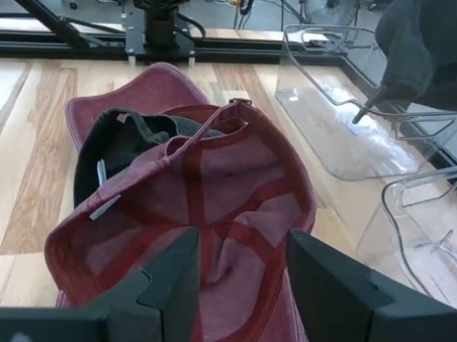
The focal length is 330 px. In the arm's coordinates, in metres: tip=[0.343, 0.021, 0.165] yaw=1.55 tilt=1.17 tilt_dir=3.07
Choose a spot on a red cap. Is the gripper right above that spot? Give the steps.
Red cap: at (190, 211)
Where the gripper would land: below the picture
Error right in the picture: about -0.013 m
Error up in the picture: about 0.135 m
Picture right, in the arm's axes = (cos(yaw), sin(yaw)) = (cos(1.55), sin(1.55)) = (0.021, 1.000)
Picture up, in the arm's axes = (-sin(yaw), cos(yaw)) = (-1.000, 0.021)
Move = error right * picture right + error up * picture up = -0.013 * (0.021, 1.000) + 0.135 * (-1.000, 0.021) = (-0.135, -0.010) m
Target = tip + move = (0.343, 0.021) + (-0.135, -0.010) = (0.208, 0.011) m
Distance to move = sqrt((-0.135)^2 + (-0.010)^2) = 0.135 m
Lined up (within 0.02 m)? 0.135 >= 0.02, so no
